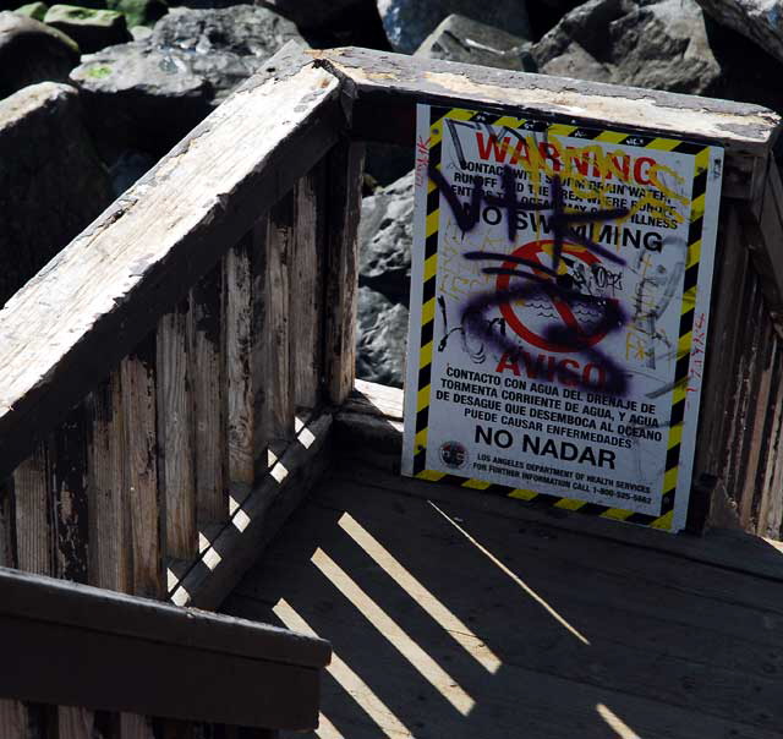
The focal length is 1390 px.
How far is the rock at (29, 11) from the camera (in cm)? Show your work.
Edges: (14, 10), (44, 19)
Actual size ≈ 28.6 cm
Size in pixels = √((44 - 14)² + (19 - 10)²) = 31 px
Depth = focal length · actual size / size in pixels = 1390 · 28.6 / 31 = 1282.4 cm
